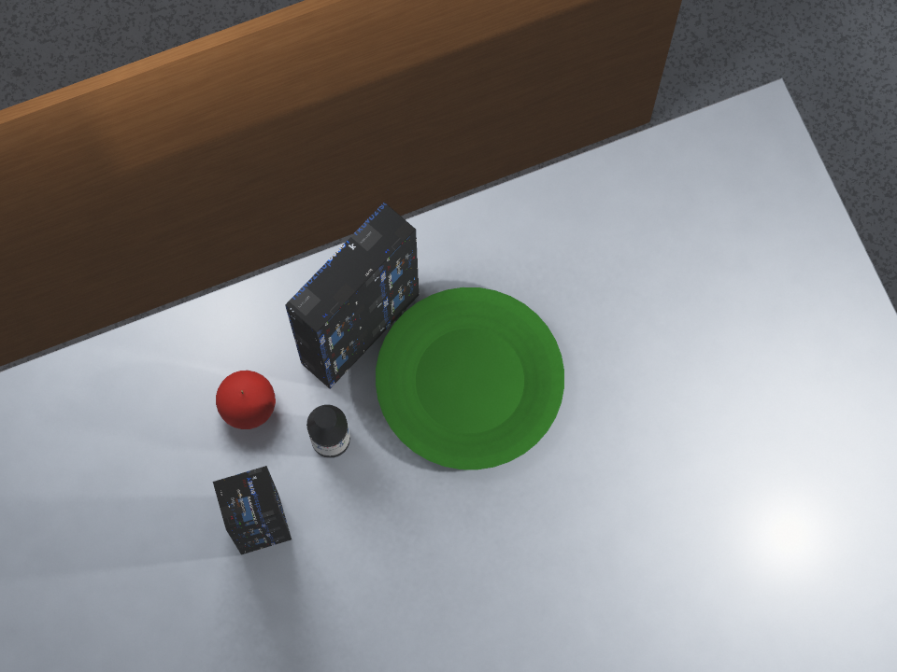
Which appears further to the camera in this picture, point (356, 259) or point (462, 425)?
point (462, 425)

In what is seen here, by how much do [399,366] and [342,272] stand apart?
29.1 centimetres

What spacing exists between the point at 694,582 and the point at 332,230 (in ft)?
4.138

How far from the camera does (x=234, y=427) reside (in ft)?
8.824

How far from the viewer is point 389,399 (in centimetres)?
272.4

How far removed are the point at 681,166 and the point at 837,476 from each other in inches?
20.08

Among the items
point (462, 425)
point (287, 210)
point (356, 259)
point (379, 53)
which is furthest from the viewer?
point (287, 210)

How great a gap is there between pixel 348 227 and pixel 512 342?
98.6cm

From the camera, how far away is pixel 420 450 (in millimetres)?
2701

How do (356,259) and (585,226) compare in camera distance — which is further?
(585,226)

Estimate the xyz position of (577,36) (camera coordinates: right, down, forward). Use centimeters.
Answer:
(21.8, -50.5, 324.1)

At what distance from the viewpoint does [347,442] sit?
2.694 meters

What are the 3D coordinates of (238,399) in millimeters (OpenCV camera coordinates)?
(-291, 87, 2663)

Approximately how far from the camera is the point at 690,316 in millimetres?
2776

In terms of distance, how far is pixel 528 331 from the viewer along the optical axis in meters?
2.755

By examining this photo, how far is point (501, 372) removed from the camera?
2.748m

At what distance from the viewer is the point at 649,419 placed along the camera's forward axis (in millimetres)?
2734

